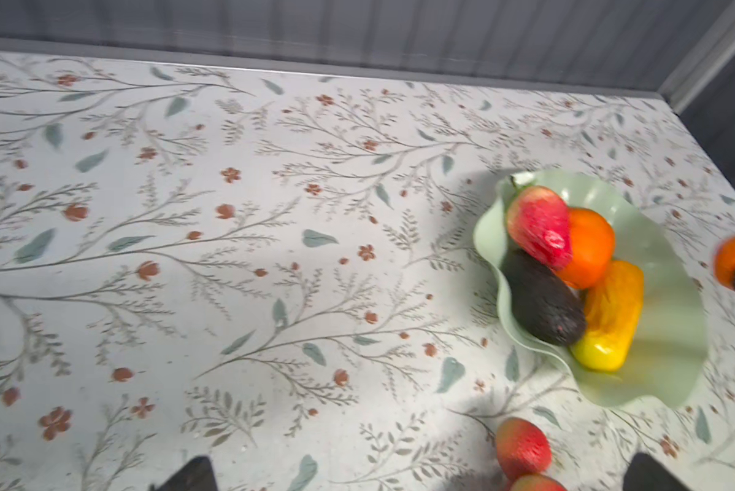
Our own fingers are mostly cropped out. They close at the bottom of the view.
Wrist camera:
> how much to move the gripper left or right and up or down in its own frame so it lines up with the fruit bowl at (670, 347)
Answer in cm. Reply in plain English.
In the tool frame, pointing the fingers straight at the fruit bowl at (670, 347) calls for a shift of 23.0 centimetres right and 15.9 centimetres down.
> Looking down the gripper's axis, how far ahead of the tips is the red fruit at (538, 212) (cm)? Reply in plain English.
Depth-wise, along the approach, the red fruit at (538, 212) lies in front of the fingers by 26.0 centimetres.
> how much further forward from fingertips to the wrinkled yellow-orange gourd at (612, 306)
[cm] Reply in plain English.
The approach depth from the fingertips to the wrinkled yellow-orange gourd at (612, 306) is about 24.6 centimetres.
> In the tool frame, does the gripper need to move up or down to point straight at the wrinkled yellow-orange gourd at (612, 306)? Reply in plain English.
To aim directly at the wrinkled yellow-orange gourd at (612, 306), the end effector must shift, in its own frame, down.
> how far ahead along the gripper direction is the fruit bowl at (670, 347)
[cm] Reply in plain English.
For the fingertips to be even with the fruit bowl at (670, 347), the arm must advance 22.9 centimetres.
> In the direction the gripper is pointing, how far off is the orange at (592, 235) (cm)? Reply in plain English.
The fingertips would draw even with the orange at (592, 235) after a forward move of 28.0 centimetres.
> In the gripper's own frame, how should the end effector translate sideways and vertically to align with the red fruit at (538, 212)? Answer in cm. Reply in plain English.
The sideways and vertical offset from the gripper's axis to the red fruit at (538, 212) is 10.5 centimetres right and 4.8 centimetres down.
